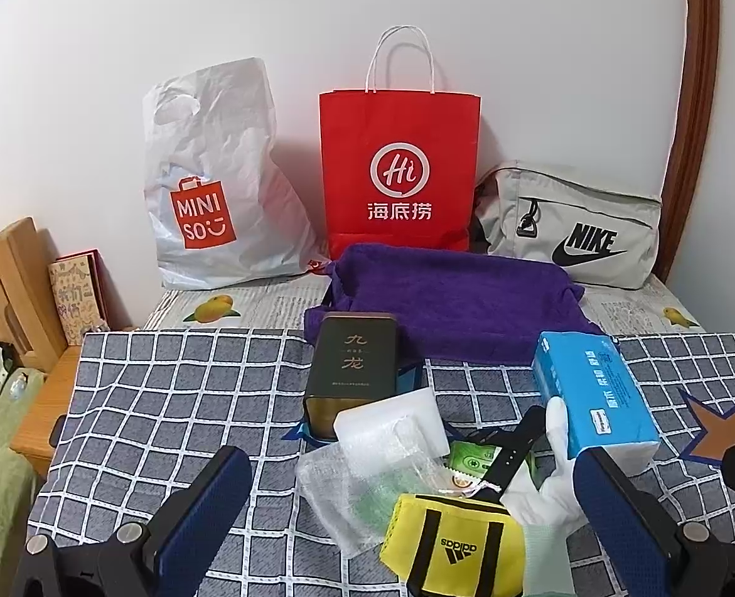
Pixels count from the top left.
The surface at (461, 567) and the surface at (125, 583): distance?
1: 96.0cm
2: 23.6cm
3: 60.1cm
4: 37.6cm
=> 2: 23.6cm
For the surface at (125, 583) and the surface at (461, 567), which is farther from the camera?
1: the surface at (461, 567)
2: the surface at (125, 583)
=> 1: the surface at (461, 567)
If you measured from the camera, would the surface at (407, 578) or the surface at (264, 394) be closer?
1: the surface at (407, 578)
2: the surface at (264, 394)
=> 1: the surface at (407, 578)
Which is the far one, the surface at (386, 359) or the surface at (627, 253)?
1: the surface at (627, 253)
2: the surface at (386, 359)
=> 1: the surface at (627, 253)
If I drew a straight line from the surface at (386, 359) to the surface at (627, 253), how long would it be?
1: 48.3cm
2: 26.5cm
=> 1: 48.3cm
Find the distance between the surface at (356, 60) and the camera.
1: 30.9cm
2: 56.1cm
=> 2: 56.1cm
